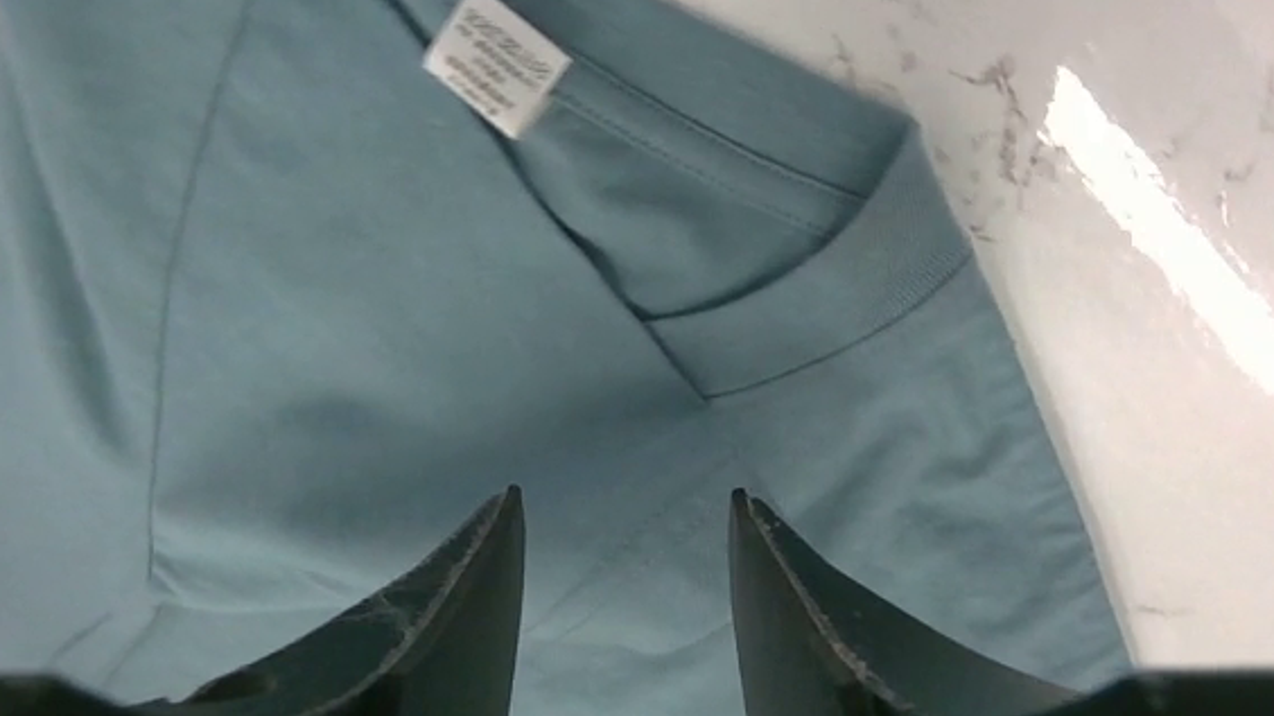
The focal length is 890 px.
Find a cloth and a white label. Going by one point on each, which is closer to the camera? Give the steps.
Cloth: at (256, 310), depth ≈ 24.5 cm
White label: at (491, 57), depth ≈ 18.0 cm
Compare the depths: 18.0 < 24.5
Closer to the camera: white label
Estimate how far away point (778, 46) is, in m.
0.18
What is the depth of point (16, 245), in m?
0.28
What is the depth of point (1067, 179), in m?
0.17
